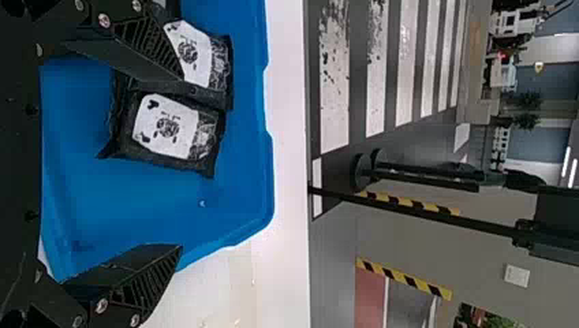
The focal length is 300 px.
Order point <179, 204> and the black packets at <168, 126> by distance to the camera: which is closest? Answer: black packets at <168, 126>
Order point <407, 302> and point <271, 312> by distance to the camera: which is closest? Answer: point <271, 312>
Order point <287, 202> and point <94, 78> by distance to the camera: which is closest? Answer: point <94, 78>
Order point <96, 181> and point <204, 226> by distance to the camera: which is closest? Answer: point <96, 181>
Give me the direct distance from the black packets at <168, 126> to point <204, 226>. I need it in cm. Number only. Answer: 12.6
